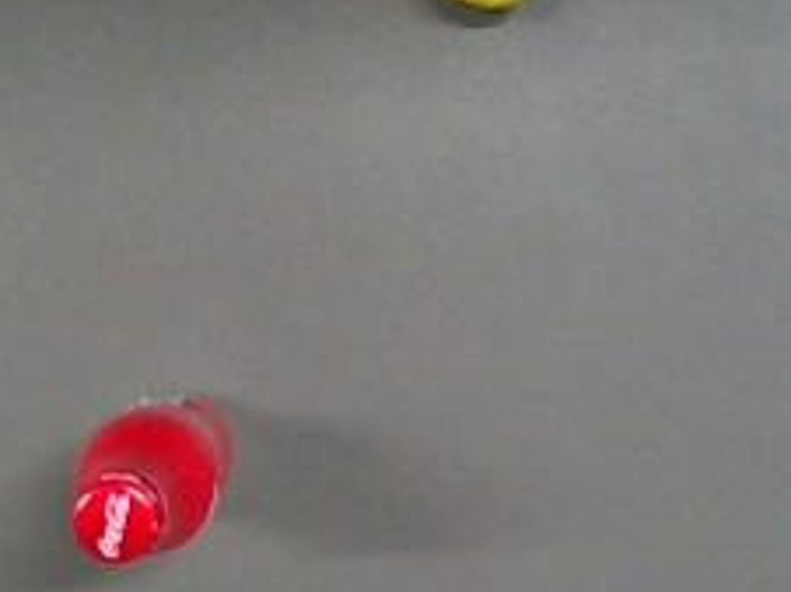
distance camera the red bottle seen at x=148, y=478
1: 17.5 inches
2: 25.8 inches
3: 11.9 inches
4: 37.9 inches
1
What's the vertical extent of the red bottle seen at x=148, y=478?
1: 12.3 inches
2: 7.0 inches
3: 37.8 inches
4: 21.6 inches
2
